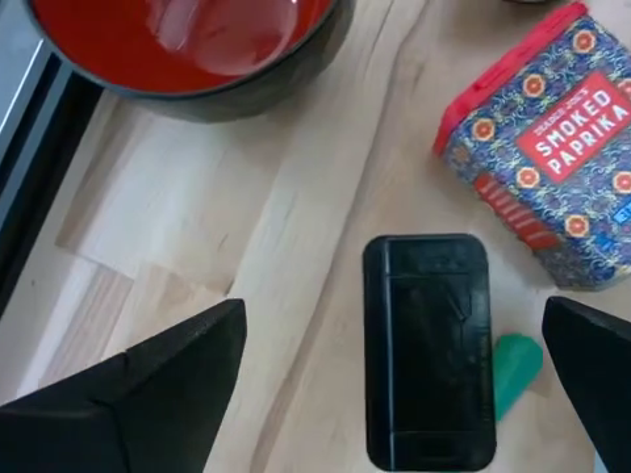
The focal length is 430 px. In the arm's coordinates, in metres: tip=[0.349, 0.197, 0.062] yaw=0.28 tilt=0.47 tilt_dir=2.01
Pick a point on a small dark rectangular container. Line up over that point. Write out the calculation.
Small dark rectangular container: at (426, 347)
Going straight down, the gripper lands at: (396, 314)
Error right in the image ≈ 0.007 m
Error up in the image ≈ -0.007 m
Image right, in the arm's axes = (cos(yaw), sin(yaw)) = (cos(0.28), sin(0.28)) = (0.961, 0.276)
Image up, in the arm's axes = (-sin(yaw), cos(yaw)) = (-0.276, 0.961)
Move = error right × image right + error up × image up = 0.007 × (0.961, 0.276) + (-0.007) × (-0.276, 0.961) = (0.009, -0.005) m
Goal = tip + move = (0.349, 0.197) + (0.009, -0.005) = (0.358, 0.192) m
Length of the move = √(0.009² + (-0.005)²) = 0.010 m
Lined up before the move (within 0.02 m)? 0.010 < 0.02, so yes
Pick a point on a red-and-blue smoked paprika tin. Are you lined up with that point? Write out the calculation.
Red-and-blue smoked paprika tin: at (590, 146)
Going straight down, the gripper lands at: (396, 314)
Error right in the image ≈ 0.066 m
Error up in the image ≈ 0.054 m
Image right, in the arm's axes = (cos(yaw), sin(yaw)) = (cos(0.28), sin(0.28)) = (0.961, 0.276)
Image up, in the arm's axes = (-sin(yaw), cos(yaw)) = (-0.276, 0.961)
Move = error right × image right + error up × image up = 0.066 × (0.961, 0.276) + 0.054 × (-0.276, 0.961) = (0.049, 0.070) m
Goal = tip + move = (0.349, 0.197) + (0.049, 0.070) = (0.398, 0.267) m
Length of the move = √(0.049² + 0.070²) = 0.085 m
Lined up (within 0.02 m)? 0.085 ≥ 0.02, so no
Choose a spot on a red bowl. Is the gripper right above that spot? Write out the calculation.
Red bowl: at (184, 41)
Going straight down, the gripper lands at: (396, 314)
Error right in the image ≈ -0.080 m
Error up in the image ≈ 0.102 m
Image right, in the arm's axes = (cos(yaw), sin(yaw)) = (cos(0.28), sin(0.28)) = (0.961, 0.276)
Image up, in the arm's axes = (-sin(yaw), cos(yaw)) = (-0.276, 0.961)
Move = error right × image right + error up × image up = -0.080 × (0.961, 0.276) + 0.102 × (-0.276, 0.961) = (-0.105, 0.076) m
Goal = tip + move = (0.349, 0.197) + (-0.105, 0.076) = (0.244, 0.273) m
Length of the move = √((-0.105)² + 0.076²) = 0.130 m
Lined up (within 0.02 m)? 0.130 ≥ 0.02, so no
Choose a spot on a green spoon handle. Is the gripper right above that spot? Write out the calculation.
Green spoon handle: at (518, 368)
Going straight down, the gripper lands at: (396, 314)
Error right in the image ≈ 0.050 m
Error up in the image ≈ -0.026 m
Image right, in the arm's axes = (cos(yaw), sin(yaw)) = (cos(0.28), sin(0.28)) = (0.961, 0.276)
Image up, in the arm's axes = (-sin(yaw), cos(yaw)) = (-0.276, 0.961)
Move = error right × image right + error up × image up = 0.050 × (0.961, 0.276) + (-0.026) × (-0.276, 0.961) = (0.055, -0.011) m
Goal = tip + move = (0.349, 0.197) + (0.055, -0.011) = (0.404, 0.186) m
Length of the move = √(0.055² + (-0.011)²) = 0.056 m
Lined up (within 0.02 m)? 0.056 ≥ 0.02, so no
